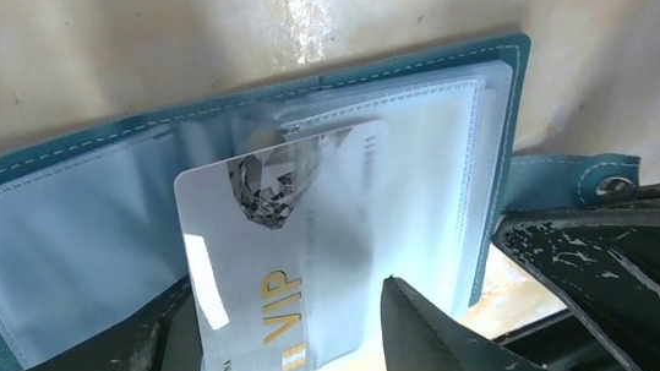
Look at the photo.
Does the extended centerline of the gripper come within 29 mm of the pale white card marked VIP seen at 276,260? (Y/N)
Y
